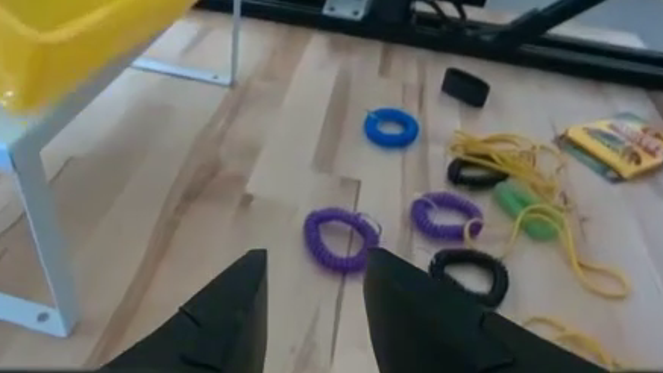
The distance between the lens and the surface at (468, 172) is 43.3 cm.
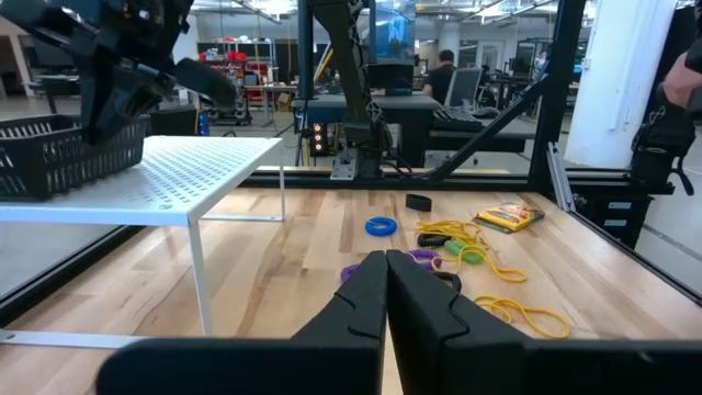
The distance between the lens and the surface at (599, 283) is 42.7 cm.
